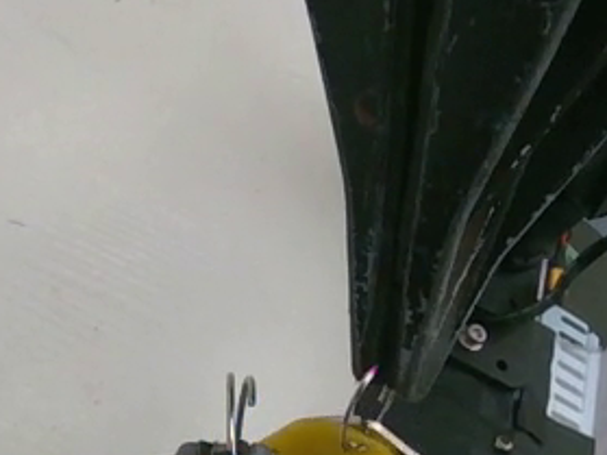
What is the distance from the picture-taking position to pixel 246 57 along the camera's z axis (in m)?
0.513

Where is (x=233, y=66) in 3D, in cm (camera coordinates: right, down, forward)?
(-3.7, -8.2, 50.5)

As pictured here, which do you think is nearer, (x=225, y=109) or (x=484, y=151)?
(x=484, y=151)

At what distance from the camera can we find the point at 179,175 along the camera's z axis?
1.475 feet

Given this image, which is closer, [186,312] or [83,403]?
[83,403]

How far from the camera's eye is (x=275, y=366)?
1.362 feet

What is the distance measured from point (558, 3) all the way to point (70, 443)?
282 millimetres

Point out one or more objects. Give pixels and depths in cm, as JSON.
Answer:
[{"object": "yellow-tagged key", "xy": [331, 449], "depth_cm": 17.2}]

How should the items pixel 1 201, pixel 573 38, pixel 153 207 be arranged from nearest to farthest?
pixel 573 38 → pixel 1 201 → pixel 153 207

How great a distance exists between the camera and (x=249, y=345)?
41.5 centimetres

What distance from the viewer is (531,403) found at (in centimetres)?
46.9

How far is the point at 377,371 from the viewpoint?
0.165m

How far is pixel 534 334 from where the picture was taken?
0.494 m

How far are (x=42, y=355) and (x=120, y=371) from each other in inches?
1.27

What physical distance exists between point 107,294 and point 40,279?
2.9 centimetres

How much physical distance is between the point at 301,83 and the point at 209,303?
0.156 meters

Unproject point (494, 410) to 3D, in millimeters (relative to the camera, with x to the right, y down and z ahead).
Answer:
(92, 89, 456)

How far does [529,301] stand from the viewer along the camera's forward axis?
50.2 centimetres
